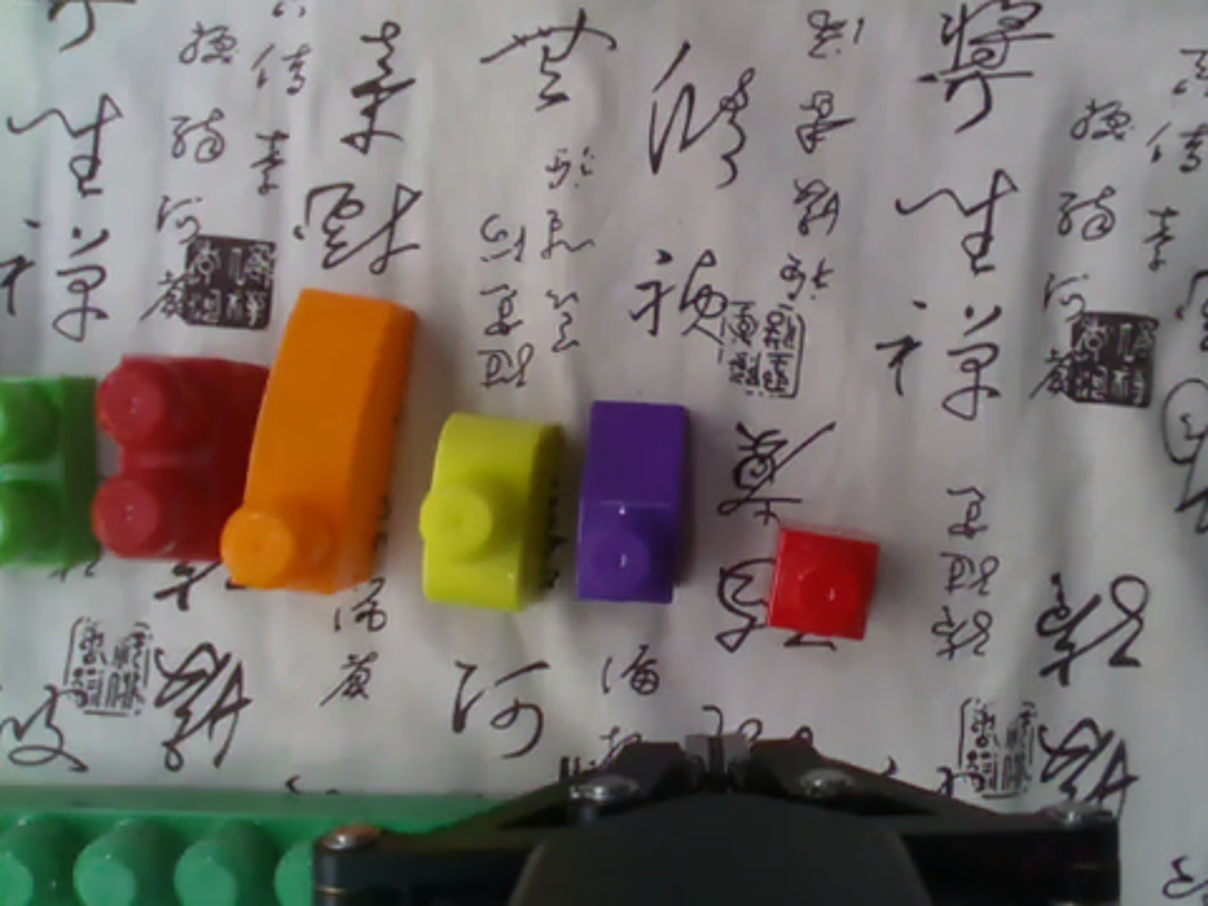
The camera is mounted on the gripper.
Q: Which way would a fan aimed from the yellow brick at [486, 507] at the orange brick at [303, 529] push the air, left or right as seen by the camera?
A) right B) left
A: B
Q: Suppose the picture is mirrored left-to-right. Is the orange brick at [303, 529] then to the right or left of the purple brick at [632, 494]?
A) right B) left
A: A
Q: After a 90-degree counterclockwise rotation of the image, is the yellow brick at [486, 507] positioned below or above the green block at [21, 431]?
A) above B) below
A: A
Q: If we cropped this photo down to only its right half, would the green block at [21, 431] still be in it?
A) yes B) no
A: B
